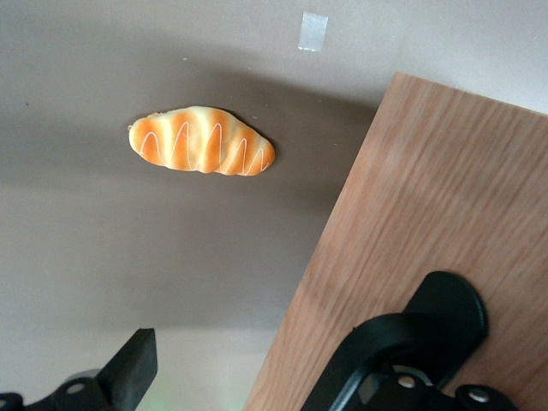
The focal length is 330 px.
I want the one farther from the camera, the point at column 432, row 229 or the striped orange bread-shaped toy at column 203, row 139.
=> the striped orange bread-shaped toy at column 203, row 139
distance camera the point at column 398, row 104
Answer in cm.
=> about 16.5cm
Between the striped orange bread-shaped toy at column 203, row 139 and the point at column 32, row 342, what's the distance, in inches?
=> about 13.3in
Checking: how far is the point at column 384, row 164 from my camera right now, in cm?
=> about 16.7cm
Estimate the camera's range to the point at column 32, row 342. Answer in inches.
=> about 15.8in
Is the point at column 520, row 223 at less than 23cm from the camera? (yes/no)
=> yes
